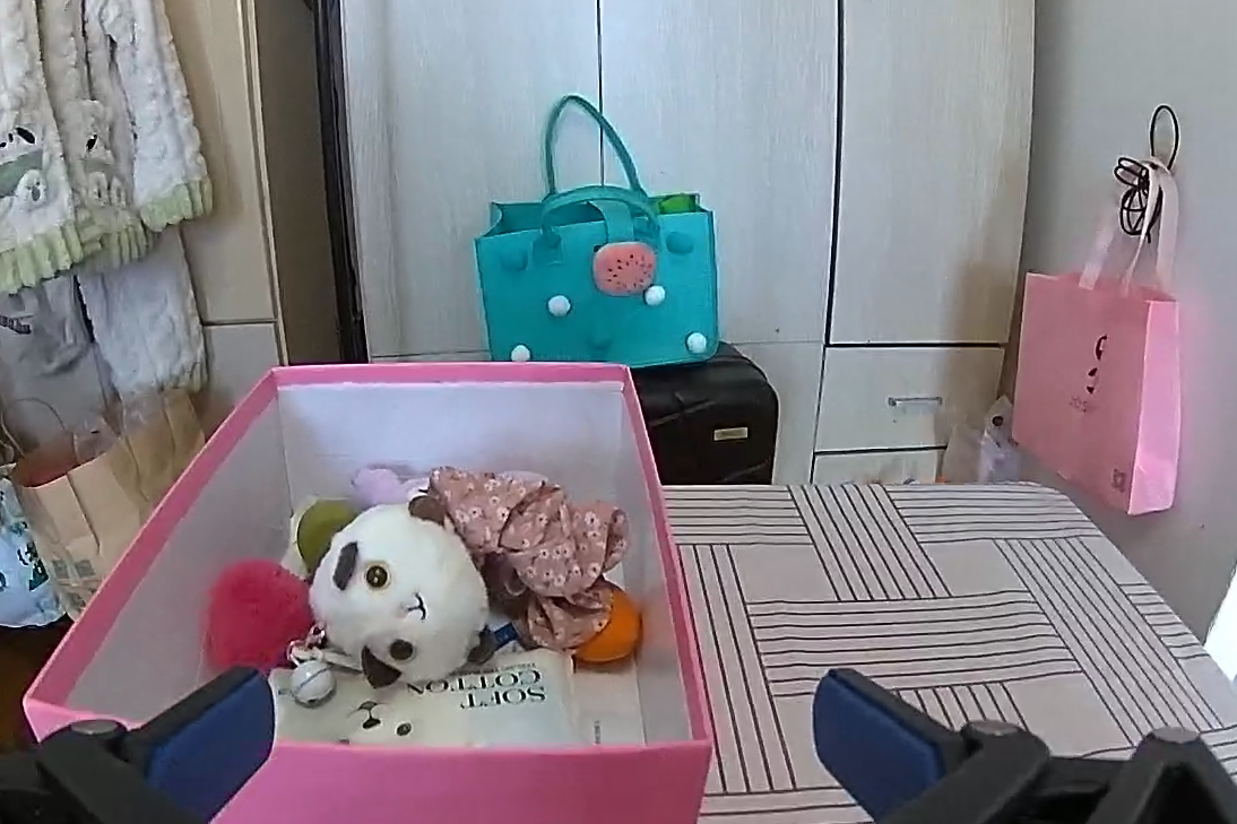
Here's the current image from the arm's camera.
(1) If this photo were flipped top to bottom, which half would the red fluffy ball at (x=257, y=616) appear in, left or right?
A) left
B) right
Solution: A)
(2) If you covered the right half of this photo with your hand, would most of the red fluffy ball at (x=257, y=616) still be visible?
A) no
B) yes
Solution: B)
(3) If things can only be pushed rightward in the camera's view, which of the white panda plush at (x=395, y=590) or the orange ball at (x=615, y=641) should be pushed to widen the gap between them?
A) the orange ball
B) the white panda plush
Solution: A)
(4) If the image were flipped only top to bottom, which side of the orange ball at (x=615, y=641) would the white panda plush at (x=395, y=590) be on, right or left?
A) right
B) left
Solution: B)
